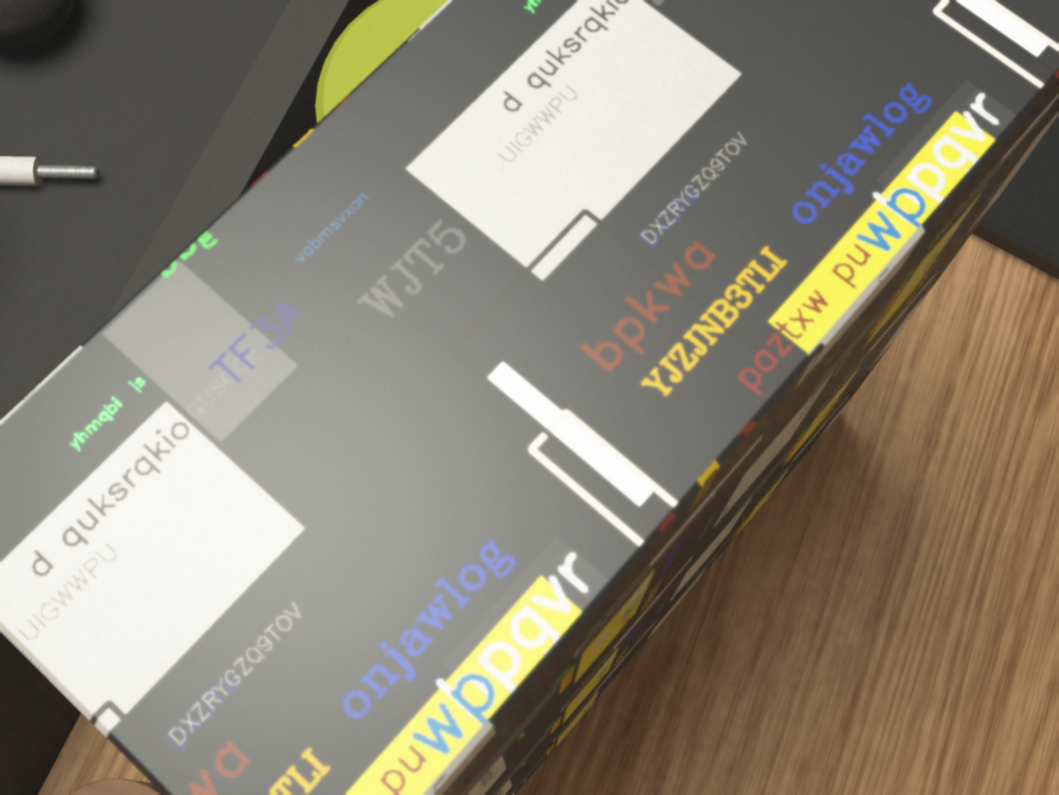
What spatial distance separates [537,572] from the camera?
0.465 ft

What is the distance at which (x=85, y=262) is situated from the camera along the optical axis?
1.289 feet

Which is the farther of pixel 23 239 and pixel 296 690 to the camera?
pixel 23 239

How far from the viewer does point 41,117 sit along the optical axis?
40.8 cm

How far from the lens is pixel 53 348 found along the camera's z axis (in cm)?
38.4

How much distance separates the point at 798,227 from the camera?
15.5 cm

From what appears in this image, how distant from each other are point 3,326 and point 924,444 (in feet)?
0.883

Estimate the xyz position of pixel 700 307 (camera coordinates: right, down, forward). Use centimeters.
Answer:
(2.0, -1.0, 15.2)

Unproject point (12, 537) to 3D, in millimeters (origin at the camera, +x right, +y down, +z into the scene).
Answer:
(-56, 15, 143)

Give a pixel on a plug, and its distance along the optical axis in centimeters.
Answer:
(37,171), 39.6 centimeters

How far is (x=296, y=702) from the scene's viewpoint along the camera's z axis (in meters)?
0.137

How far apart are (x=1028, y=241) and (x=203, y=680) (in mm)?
317

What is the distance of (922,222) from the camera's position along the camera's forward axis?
0.508 feet

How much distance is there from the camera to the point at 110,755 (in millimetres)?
351

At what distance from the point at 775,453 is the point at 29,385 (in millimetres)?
241

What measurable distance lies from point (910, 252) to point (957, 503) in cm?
23.1

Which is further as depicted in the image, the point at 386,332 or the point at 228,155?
the point at 228,155

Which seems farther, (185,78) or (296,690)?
(185,78)
